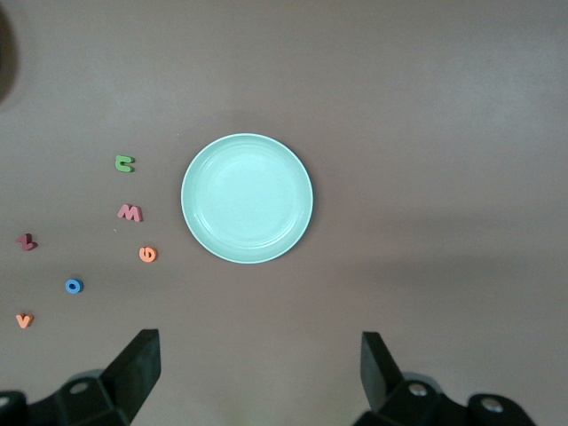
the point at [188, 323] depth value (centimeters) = 58.8
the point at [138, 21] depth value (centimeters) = 49.3
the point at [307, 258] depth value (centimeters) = 55.8
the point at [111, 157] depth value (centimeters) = 53.4
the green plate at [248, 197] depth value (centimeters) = 53.4
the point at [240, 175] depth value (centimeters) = 52.6
